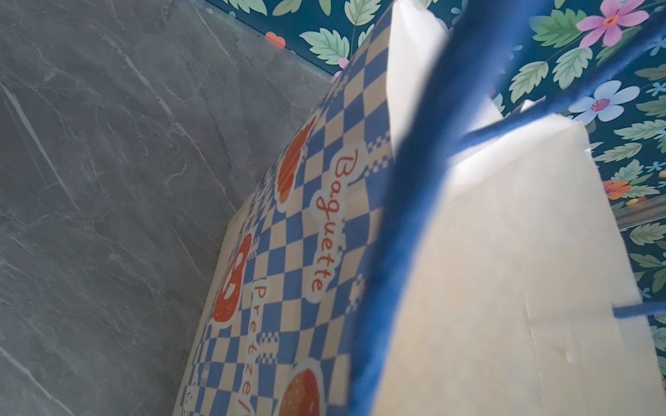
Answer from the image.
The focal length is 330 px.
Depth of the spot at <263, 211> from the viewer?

17.8 cm.

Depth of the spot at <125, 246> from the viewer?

29.9 cm.

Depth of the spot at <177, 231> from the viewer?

33.0 cm.

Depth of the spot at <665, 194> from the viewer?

74.6 cm.

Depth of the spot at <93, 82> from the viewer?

34.2 cm.

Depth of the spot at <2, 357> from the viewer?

22.4 cm.

